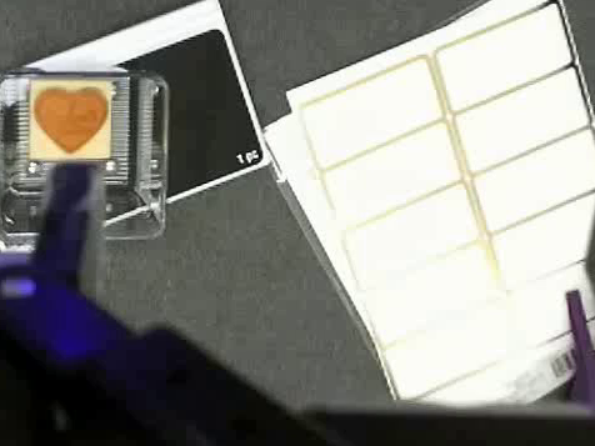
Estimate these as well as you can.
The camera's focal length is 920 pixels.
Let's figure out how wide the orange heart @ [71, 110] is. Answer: The orange heart @ [71, 110]: about 4.1 centimetres.
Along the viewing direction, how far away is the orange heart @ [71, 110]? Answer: That's 56.4 centimetres.
